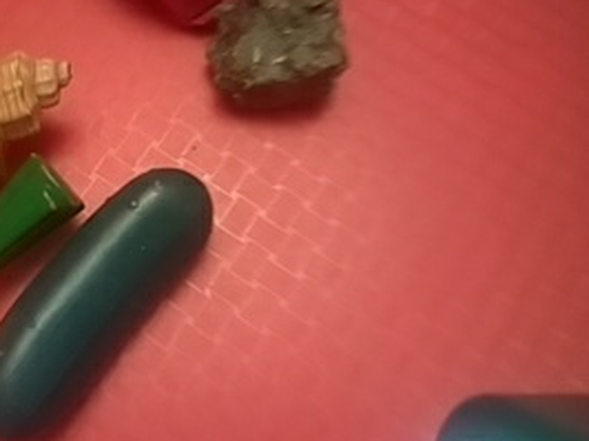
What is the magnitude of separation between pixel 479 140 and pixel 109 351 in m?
0.110

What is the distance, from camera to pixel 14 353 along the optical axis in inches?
5.95

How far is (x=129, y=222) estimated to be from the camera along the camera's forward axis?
0.530 feet

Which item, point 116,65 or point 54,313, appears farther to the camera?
point 116,65

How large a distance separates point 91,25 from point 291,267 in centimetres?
8.6

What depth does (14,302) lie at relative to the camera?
0.157 m

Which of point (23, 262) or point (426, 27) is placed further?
point (426, 27)

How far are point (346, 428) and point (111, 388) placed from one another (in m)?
0.056

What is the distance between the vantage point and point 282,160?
0.635 ft

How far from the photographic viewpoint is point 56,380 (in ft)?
0.509

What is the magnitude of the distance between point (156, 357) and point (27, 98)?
2.71 inches

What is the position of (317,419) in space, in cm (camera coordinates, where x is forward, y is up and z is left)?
(17.8, -4.7, -0.6)

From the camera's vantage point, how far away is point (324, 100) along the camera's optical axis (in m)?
0.200

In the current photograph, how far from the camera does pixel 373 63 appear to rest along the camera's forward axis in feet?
0.674

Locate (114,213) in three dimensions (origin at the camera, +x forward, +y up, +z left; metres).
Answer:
(0.162, 0.001, 0.040)

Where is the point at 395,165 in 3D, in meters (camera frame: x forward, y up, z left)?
(0.198, 0.014, -0.026)

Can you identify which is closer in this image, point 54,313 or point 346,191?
point 54,313

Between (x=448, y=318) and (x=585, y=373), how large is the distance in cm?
3.5

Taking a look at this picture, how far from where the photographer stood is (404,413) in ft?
0.597

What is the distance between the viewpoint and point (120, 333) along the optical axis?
16.6 cm

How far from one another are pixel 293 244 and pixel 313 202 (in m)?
0.012
